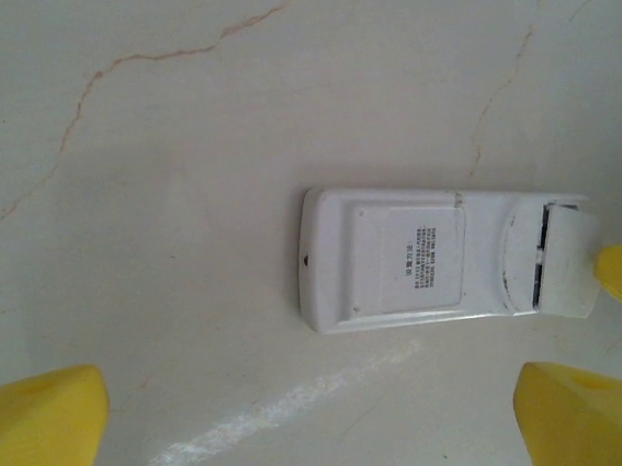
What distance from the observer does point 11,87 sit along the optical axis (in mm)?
124

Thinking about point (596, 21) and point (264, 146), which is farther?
point (596, 21)

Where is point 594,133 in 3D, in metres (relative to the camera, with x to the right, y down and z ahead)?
(0.148, -0.052, 0.226)

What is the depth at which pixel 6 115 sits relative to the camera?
4.88 inches

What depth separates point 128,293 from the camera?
0.143 metres

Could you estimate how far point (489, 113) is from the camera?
0.196m

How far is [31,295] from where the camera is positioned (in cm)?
13.2

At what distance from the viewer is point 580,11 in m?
0.212

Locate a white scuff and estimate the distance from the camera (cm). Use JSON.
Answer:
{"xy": [281, 412], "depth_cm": 17.1}

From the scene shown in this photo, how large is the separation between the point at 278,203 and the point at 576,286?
0.488 ft

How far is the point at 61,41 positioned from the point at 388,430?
194 mm

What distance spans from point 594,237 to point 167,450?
210 millimetres

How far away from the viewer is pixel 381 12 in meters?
0.169

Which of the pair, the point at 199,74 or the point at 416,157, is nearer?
the point at 199,74

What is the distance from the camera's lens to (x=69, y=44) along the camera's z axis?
12.8 cm

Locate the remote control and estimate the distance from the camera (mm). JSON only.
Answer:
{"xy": [413, 261], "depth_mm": 167}

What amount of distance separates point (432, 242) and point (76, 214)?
0.128m

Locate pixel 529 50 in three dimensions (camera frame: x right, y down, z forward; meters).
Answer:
(0.103, -0.086, 0.202)

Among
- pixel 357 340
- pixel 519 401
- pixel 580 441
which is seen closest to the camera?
pixel 580 441
